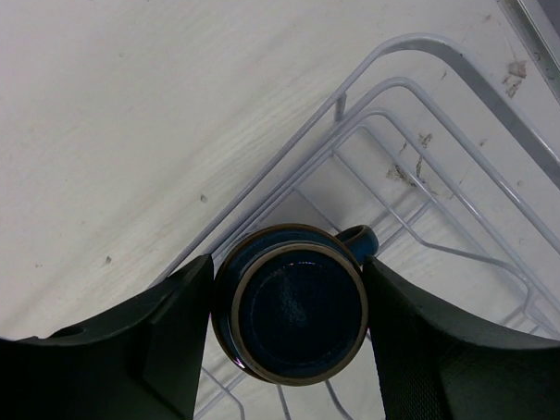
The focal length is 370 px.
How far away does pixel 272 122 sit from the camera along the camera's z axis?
224 mm

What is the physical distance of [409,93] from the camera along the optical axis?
220 millimetres

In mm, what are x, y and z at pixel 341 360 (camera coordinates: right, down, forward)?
(22, 54, 128)

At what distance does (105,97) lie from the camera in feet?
0.741

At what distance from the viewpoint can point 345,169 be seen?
227 mm

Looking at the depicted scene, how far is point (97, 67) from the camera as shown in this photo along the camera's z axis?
223 mm

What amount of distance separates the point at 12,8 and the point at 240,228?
189 millimetres

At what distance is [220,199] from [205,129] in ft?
0.144

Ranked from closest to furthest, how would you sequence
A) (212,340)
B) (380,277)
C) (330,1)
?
(380,277) → (330,1) → (212,340)

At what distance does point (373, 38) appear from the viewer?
0.216 m

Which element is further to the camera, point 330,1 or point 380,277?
point 330,1

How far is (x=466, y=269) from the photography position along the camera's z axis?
23.3cm

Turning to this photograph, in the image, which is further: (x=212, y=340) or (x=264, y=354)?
(x=212, y=340)

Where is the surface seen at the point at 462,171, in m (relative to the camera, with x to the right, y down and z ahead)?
(0.114, -0.024, 0.225)

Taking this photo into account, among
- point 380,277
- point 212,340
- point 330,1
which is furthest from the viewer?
point 212,340

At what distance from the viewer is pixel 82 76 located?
8.84 inches

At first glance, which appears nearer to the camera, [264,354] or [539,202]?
[264,354]

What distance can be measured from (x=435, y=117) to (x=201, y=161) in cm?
14.7

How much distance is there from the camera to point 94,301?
24.4 cm

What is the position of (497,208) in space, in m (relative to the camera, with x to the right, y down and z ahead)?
(0.139, -0.001, 0.227)

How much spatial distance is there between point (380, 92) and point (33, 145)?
0.219 meters

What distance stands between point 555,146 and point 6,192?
1.146 ft
